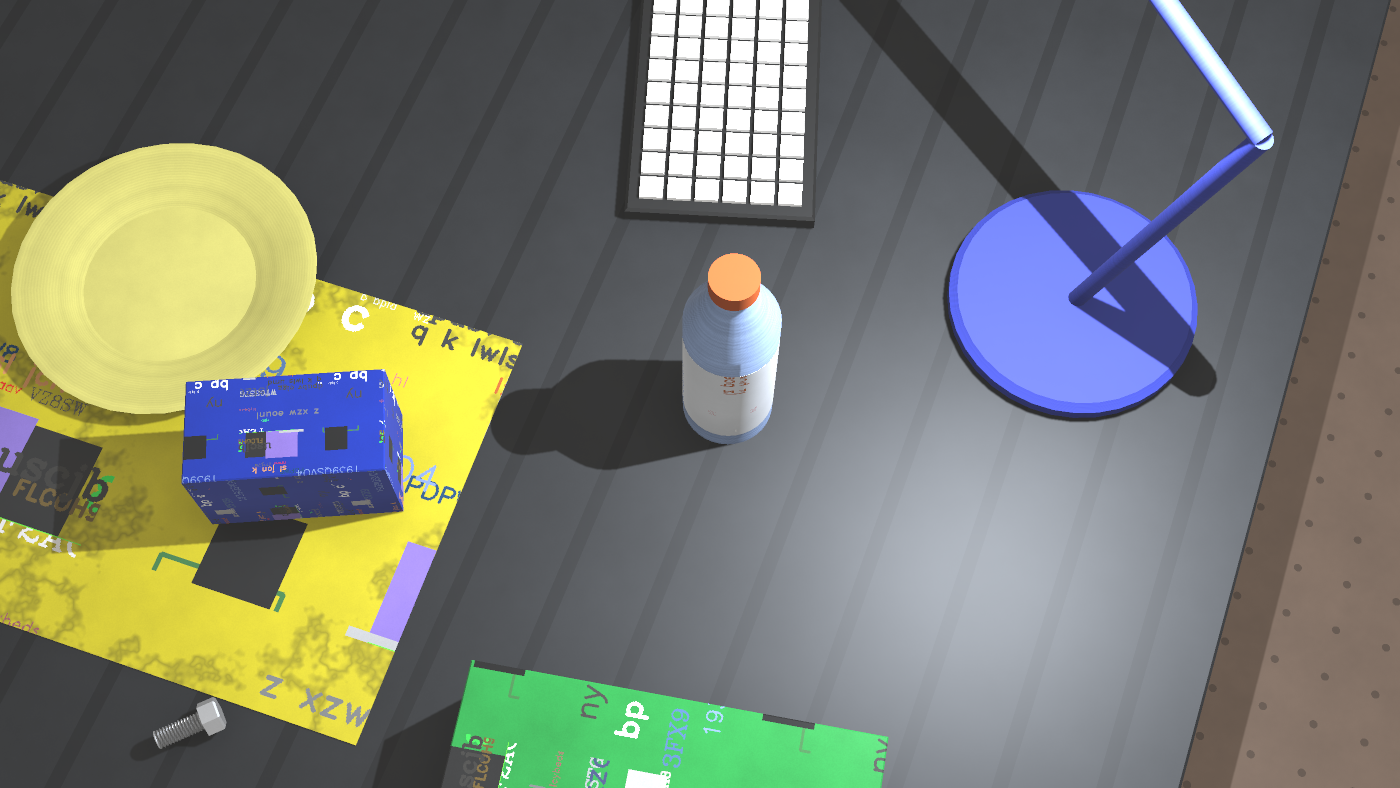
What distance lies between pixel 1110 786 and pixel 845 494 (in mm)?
242

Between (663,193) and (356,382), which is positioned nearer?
(356,382)

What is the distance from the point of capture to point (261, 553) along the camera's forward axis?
43.84 inches

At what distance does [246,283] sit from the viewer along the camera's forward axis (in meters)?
1.18

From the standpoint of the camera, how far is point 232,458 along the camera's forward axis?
105.7cm

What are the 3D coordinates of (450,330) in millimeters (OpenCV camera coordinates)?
(-167, -42, 1176)

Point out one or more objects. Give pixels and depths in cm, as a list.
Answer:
- plate (163, 276): 118.5 cm
- bolt (193, 724): 105.7 cm

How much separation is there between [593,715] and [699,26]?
0.51m

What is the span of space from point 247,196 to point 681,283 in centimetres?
30.3

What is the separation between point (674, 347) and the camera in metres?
1.17

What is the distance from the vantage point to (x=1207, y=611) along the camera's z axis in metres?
1.10

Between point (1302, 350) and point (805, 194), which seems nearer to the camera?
point (805, 194)

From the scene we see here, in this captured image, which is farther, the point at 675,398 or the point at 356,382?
the point at 675,398

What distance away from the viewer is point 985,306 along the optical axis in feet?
3.83

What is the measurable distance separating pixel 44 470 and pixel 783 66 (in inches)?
22.38

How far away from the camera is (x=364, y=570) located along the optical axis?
1.11 metres

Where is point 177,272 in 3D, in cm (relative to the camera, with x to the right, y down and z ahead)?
(-35.3, -8.2, 118.7)

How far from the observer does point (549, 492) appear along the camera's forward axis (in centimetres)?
113.2
